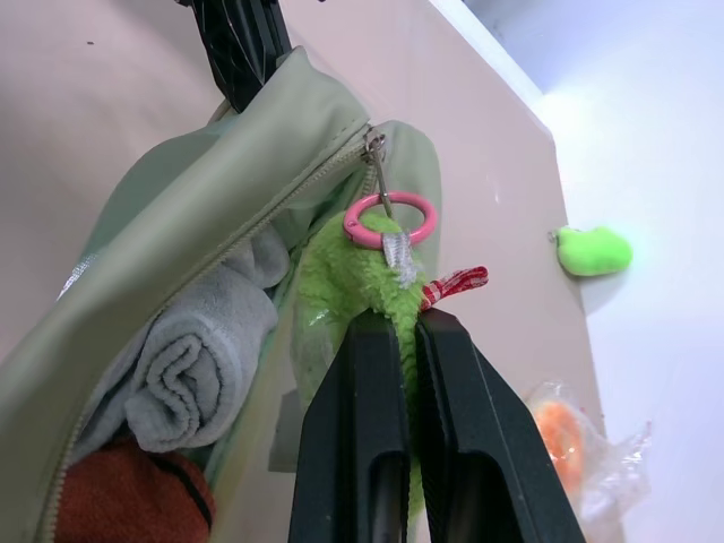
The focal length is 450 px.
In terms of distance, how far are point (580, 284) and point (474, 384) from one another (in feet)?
2.19

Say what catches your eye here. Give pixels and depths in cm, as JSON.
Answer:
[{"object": "green plush keychain", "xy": [350, 278], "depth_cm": 9.9}]

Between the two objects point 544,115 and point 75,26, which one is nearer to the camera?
point 75,26

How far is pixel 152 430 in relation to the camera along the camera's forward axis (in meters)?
0.16

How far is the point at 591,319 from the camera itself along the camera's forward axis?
62.5 cm

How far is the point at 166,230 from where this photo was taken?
0.281 feet

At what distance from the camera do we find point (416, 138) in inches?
6.22

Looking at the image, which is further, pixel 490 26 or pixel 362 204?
pixel 490 26

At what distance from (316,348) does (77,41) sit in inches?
10.48

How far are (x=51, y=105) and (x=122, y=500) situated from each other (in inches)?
8.14

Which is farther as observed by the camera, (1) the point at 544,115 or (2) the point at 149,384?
(1) the point at 544,115

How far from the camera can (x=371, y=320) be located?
8.4 cm

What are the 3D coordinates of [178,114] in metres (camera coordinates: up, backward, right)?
(0.104, -0.289, -0.118)

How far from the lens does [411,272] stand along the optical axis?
3.58 inches

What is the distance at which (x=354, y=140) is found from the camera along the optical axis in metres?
0.11

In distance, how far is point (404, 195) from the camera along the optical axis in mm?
106

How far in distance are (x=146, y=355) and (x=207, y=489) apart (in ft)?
0.21

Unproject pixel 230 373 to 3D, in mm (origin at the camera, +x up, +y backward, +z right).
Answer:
(-38, -169, -49)
